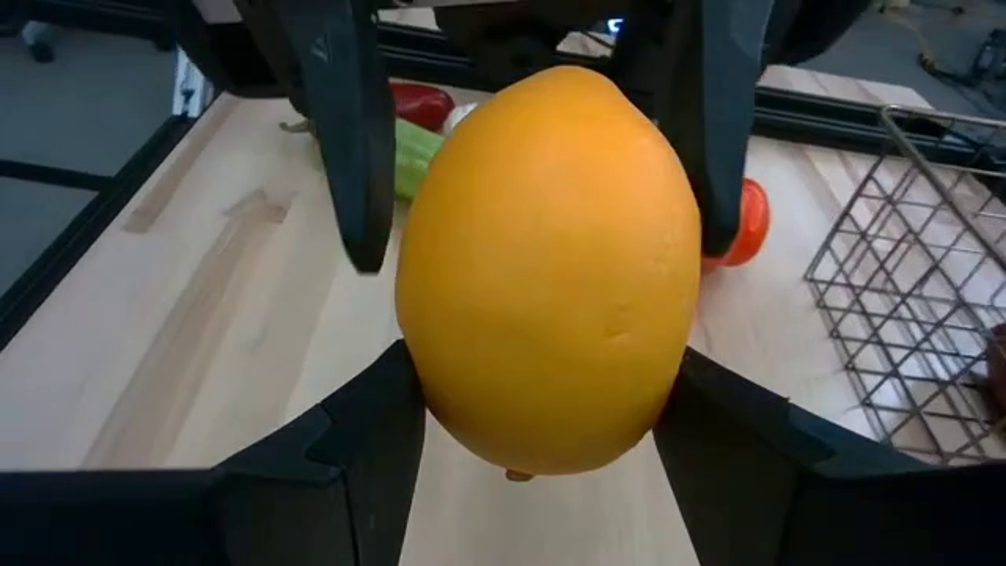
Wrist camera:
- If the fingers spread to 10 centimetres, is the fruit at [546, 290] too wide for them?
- no
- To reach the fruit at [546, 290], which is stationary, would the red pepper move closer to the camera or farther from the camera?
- closer
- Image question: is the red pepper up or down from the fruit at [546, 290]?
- up
